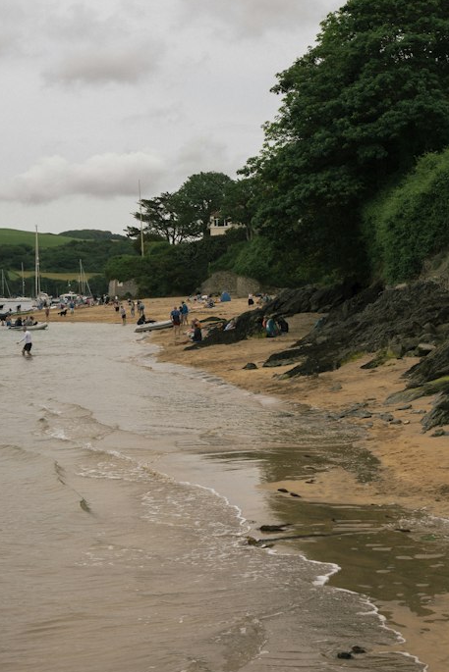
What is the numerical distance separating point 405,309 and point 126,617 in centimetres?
2701

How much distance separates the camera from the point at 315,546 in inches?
486

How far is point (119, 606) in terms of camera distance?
33.5 ft

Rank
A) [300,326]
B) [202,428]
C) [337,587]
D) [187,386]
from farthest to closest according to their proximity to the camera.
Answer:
[300,326] → [187,386] → [202,428] → [337,587]

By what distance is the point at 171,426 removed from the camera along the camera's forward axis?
82.7 feet

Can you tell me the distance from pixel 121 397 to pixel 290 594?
2291cm

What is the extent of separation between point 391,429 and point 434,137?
2434 cm

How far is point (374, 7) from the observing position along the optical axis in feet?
148

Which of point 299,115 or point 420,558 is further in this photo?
point 299,115

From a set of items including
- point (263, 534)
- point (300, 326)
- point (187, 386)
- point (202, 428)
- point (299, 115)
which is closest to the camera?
point (263, 534)

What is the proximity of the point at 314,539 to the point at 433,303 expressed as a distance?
72.7 ft

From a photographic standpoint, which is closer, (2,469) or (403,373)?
(2,469)

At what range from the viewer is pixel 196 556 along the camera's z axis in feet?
39.8

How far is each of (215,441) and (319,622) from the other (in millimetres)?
12605

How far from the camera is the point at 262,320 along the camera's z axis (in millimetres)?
54020

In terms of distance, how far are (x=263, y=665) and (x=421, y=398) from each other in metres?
16.1

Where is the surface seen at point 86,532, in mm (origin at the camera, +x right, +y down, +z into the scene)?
(-1862, 2665, 13684)

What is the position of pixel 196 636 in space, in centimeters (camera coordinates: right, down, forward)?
(-25, 275, 920)

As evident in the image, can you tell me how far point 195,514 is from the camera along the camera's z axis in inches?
572

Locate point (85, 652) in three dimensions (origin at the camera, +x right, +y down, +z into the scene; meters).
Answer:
(-1.22, 2.79, 8.89)

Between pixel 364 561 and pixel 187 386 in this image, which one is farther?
pixel 187 386

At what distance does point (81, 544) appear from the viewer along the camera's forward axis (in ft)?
42.6

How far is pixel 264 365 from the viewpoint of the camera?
40.0 m
